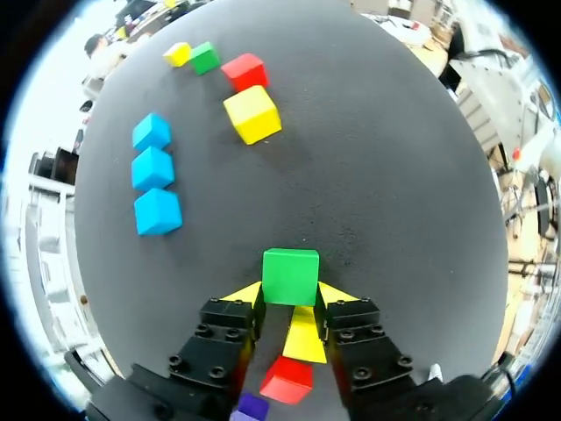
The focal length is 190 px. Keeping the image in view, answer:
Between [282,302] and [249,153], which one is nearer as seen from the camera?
[282,302]

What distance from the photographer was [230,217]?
0.138m

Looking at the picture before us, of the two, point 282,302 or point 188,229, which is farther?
point 188,229

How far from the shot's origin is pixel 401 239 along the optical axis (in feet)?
0.395

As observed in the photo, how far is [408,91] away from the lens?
130 mm

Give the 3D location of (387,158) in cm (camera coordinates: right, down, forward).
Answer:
(7.8, -4.5, 12.7)

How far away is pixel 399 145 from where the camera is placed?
0.416 feet

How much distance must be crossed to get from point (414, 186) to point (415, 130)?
2.20 inches

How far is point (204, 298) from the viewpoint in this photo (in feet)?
0.440

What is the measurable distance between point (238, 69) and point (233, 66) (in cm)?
1.0

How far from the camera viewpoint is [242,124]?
114mm

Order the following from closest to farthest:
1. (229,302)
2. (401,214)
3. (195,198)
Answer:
(229,302), (401,214), (195,198)

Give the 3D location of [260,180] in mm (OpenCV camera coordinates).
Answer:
(-21, -26, 137)

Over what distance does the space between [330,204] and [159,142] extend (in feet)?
0.572

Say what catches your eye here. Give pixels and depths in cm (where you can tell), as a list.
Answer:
- yellow cube (304, 337): 9.5 cm
- red cube (287, 378)
- purple cube (252, 406)
- green cube (289, 274): 9.5 cm

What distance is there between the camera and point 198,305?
0.134 metres

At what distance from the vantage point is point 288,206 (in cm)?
13.3

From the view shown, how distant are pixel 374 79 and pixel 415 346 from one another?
0.261 metres
